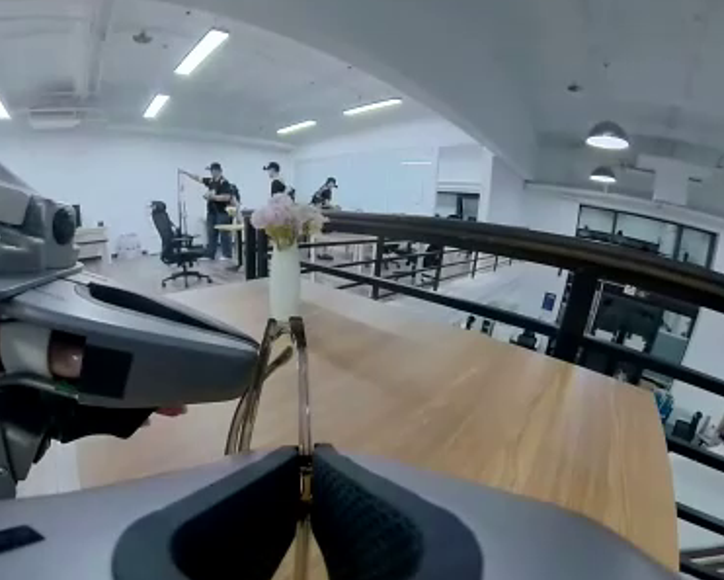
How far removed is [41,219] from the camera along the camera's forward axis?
3.40 inches

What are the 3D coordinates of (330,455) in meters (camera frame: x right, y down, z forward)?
(-0.010, 0.058, 0.095)

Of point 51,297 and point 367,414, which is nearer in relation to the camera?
point 51,297

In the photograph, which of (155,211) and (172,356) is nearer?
(172,356)

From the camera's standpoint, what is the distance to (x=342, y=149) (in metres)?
5.592

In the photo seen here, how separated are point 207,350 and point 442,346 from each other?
590 mm

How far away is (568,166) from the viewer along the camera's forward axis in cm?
517.3

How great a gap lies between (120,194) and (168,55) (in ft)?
9.308

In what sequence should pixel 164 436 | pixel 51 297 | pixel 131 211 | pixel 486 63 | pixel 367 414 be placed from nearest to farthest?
1. pixel 51 297
2. pixel 164 436
3. pixel 367 414
4. pixel 486 63
5. pixel 131 211

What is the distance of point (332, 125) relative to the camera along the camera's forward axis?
5.596 meters

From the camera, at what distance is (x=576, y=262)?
64.6cm

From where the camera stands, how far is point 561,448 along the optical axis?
0.348 m

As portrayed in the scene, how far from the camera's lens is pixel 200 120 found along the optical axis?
16.255 ft

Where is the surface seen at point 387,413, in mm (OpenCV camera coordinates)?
(39, 173, 402)

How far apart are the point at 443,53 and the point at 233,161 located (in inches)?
184.51

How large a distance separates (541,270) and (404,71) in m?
4.648

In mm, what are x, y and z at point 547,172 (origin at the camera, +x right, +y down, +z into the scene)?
(3852, -2376, 5557)

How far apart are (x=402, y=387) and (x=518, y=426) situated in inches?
7.22

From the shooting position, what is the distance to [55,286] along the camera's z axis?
0.278ft

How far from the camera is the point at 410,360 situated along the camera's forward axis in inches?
22.08

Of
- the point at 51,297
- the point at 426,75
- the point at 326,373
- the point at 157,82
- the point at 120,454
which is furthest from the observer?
the point at 157,82

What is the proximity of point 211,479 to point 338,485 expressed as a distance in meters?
0.040

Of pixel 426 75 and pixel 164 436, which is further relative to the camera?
pixel 426 75
